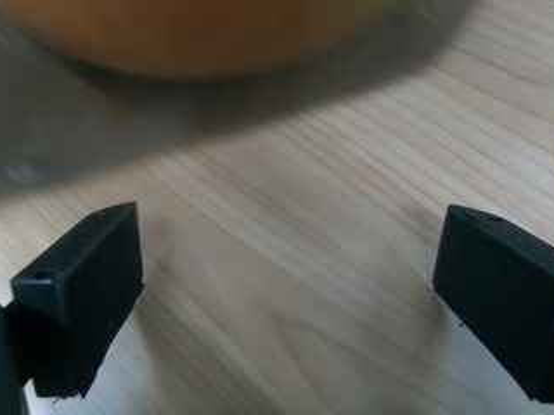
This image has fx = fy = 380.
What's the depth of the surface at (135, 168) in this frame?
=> Approximately 12.1 centimeters
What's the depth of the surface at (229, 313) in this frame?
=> Approximately 10.1 centimeters
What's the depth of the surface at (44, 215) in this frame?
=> Approximately 11.2 centimeters
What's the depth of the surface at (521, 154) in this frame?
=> Approximately 12.9 centimeters
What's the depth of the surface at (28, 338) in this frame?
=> Approximately 5.6 centimeters
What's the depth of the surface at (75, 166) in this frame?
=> Approximately 12.0 centimeters
